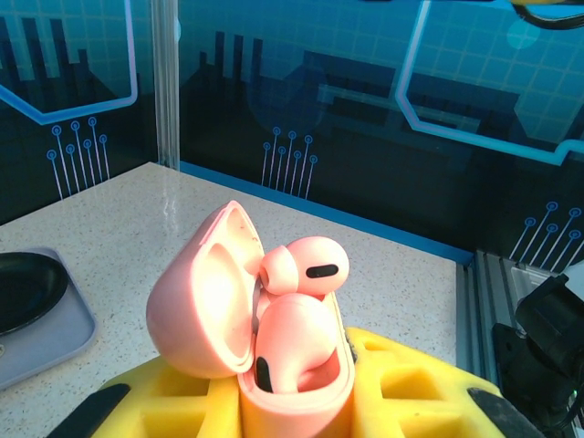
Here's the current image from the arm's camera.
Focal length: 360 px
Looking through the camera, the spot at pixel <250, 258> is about 3.5in away.
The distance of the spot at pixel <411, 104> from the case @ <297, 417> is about 26.1in.
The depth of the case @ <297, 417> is 2.2in.
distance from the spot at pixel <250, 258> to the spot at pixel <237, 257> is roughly 0.3in
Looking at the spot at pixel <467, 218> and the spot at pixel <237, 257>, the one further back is the spot at pixel <467, 218>.
